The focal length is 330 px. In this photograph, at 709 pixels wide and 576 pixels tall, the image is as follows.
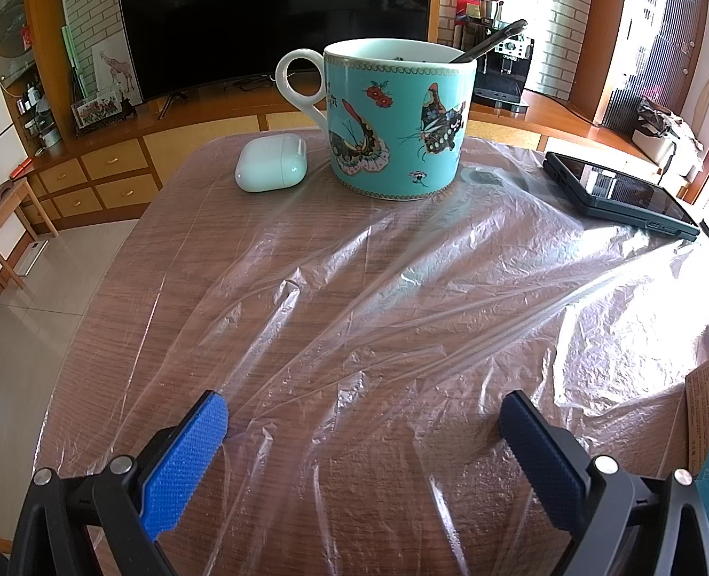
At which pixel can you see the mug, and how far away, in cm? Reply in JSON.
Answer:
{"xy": [398, 119], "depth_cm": 14.2}

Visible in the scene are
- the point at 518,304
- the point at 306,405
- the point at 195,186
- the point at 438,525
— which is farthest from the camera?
the point at 195,186

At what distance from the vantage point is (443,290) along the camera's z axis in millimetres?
139

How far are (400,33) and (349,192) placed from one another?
43.83 inches

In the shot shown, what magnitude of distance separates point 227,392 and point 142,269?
3.69 inches

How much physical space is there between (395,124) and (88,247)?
1.810 meters

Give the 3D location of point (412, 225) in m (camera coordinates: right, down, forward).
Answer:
(0.029, -0.032, 0.165)

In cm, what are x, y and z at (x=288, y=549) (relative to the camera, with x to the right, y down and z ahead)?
(-2.2, 8.2, 7.8)

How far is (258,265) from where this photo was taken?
0.493ft

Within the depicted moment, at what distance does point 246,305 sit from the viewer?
0.136 metres

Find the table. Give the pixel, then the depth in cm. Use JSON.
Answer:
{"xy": [115, 274], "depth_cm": 15.2}

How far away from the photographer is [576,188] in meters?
0.174

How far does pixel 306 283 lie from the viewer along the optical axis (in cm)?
14.3

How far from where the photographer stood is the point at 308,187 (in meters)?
0.187

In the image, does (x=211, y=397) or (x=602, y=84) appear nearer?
(x=211, y=397)

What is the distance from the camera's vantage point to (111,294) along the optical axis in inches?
5.63

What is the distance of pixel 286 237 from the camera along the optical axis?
161mm

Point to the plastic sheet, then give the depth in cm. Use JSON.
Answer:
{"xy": [393, 306], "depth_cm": 13.4}

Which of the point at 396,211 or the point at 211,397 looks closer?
the point at 211,397

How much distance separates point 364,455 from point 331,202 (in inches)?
5.16
